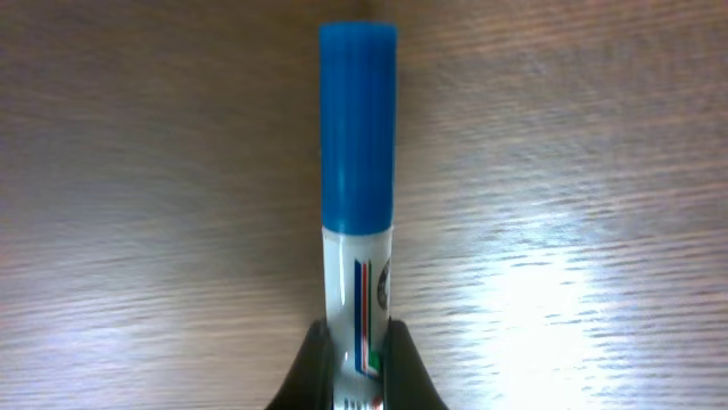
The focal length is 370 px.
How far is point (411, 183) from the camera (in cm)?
9.1
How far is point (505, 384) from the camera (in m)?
0.11
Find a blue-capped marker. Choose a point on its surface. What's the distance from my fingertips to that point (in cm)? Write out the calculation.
Where the fingertips would meet: at (359, 339), depth: about 9.5 cm
Blue-capped marker: at (357, 44), depth: about 6.8 cm
Forward = object depth - fingertip depth = 6.8 - 9.5 = -2.7 cm
Right of the fingertips: about 0.0 cm
Down from the fingertips: about -6.4 cm
Total distance = sqrt(forward^2 + right^2 + down^2) = sqrt((-2.7)^2 + 0.0^2 + (-6.4)^2) = 6.9 cm
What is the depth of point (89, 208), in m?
0.10
